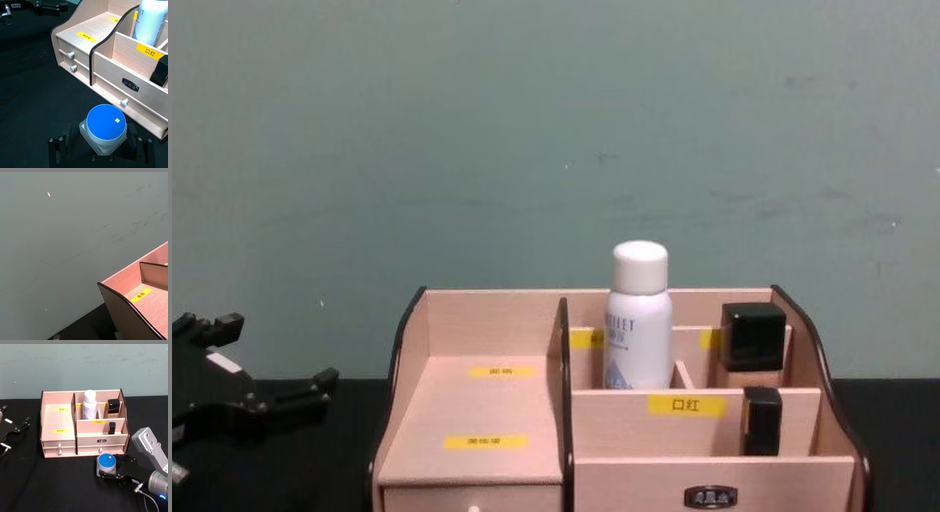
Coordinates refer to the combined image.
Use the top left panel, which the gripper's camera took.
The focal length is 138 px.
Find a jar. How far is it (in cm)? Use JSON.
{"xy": [106, 127], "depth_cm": 18.1}
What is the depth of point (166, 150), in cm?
21.4
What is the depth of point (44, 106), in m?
0.266
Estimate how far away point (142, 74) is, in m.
0.258
